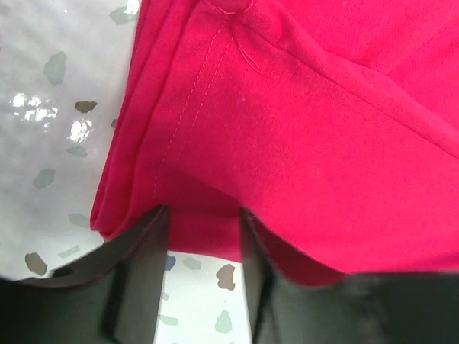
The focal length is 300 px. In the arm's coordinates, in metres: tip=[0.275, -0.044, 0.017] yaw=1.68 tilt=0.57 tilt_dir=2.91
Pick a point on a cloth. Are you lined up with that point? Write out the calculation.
Cloth: at (295, 100)
Going straight down, the gripper lands at: (201, 207)
Error right in the image: about 0.048 m
Error up in the image: about 0.054 m
Image right, in the arm's axes = (cos(yaw), sin(yaw)) = (cos(1.68), sin(1.68)) = (-0.109, 0.994)
Image up, in the arm's axes = (-sin(yaw), cos(yaw)) = (-0.994, -0.109)
Move = error right * image right + error up * image up = 0.048 * (-0.109, 0.994) + 0.054 * (-0.994, -0.109) = (-0.059, 0.042) m
Target = tip + move = (0.275, -0.044) + (-0.059, 0.042) = (0.216, -0.002) m
Distance to move = sqrt((-0.059)^2 + 0.042^2) = 0.072 m
Lined up (within 0.02 m)? 0.072 >= 0.02, so no
